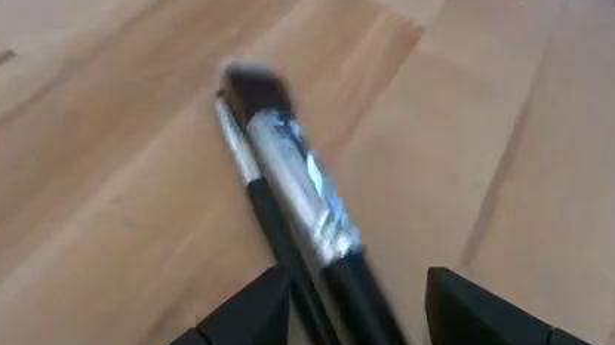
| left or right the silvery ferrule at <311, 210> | left |
